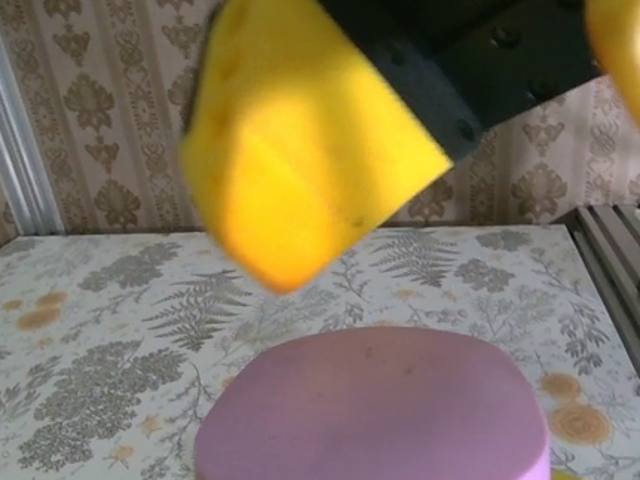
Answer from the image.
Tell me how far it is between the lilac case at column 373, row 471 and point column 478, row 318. About 461 millimeters.
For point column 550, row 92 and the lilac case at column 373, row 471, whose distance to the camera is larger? That's point column 550, row 92.
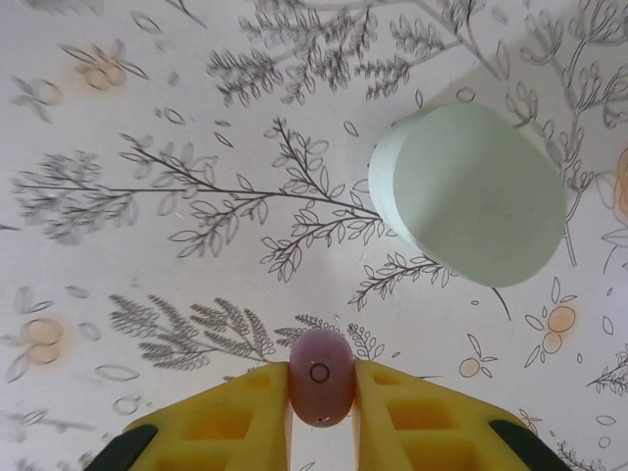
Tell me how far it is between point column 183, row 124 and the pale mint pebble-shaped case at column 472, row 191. About 79 millimeters.
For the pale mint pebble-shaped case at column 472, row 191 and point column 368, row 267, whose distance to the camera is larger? That's point column 368, row 267.
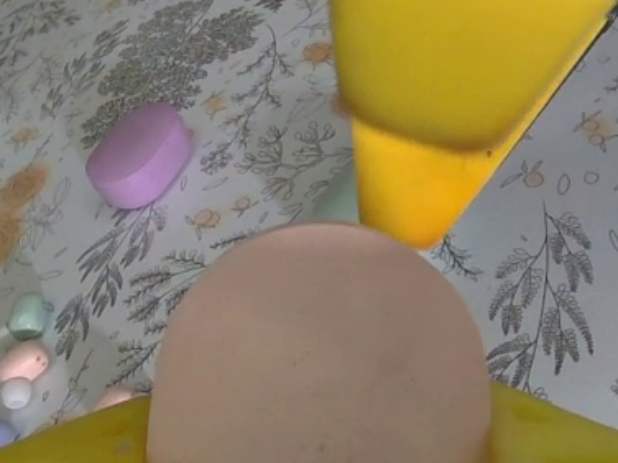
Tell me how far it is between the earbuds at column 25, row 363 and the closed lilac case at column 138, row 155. About 109 millimeters.
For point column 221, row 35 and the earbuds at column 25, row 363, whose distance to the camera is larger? That's point column 221, row 35.
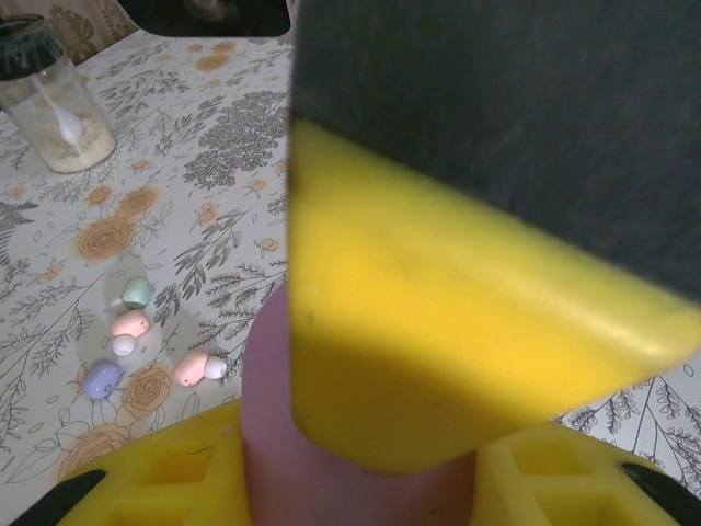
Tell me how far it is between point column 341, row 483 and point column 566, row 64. About 64 millimeters.
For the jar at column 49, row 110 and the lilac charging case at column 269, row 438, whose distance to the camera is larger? That's the jar.
